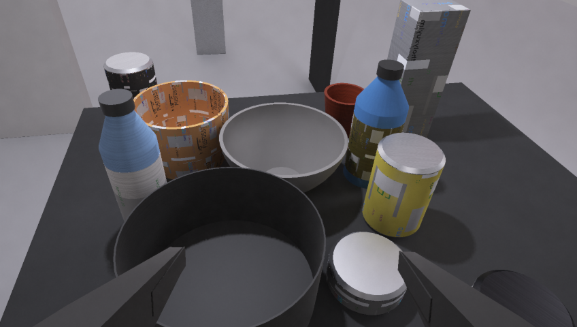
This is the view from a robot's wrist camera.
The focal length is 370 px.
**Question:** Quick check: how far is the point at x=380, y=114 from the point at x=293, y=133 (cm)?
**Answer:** 14.3 centimetres

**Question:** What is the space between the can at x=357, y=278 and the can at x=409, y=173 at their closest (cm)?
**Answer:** 2.7 centimetres

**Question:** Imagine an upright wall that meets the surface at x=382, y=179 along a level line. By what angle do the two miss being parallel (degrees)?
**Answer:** 0°

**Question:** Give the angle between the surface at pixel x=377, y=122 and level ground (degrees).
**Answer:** 90°

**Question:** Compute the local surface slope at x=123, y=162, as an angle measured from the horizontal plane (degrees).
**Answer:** 89°

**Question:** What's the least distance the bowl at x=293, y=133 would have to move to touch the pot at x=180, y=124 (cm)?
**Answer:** 0.5 centimetres

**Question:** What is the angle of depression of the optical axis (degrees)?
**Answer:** 39°

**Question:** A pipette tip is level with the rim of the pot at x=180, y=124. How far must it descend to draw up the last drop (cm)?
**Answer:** 8.9 centimetres

